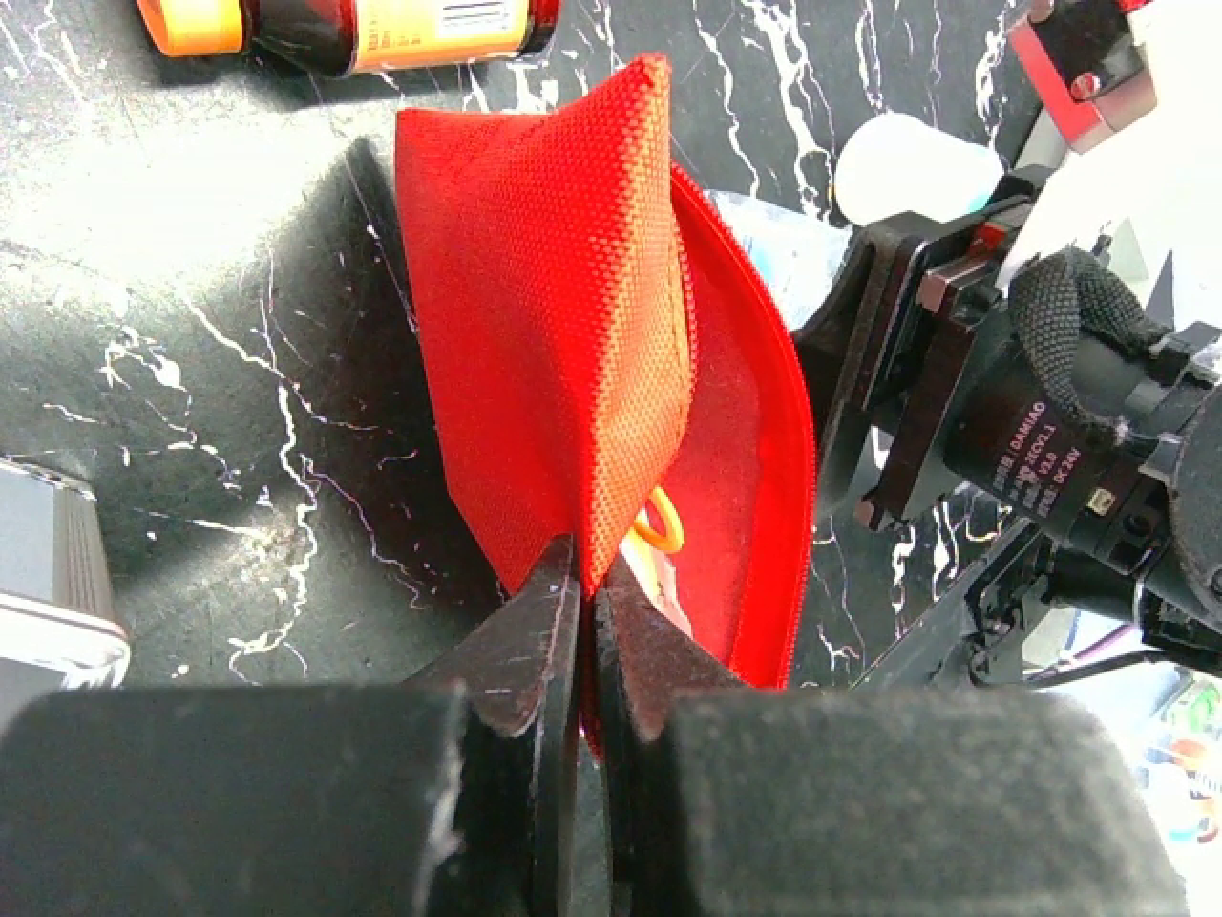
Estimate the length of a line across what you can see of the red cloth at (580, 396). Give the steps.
Actual size: about 8.3 cm
Opposite edges: (438, 425), (794, 354)
Apparent size = sqrt((794 - 438)^2 + (425 - 354)^2) = 363 px
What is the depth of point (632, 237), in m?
0.103
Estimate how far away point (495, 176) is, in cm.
12.2
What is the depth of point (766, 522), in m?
0.189
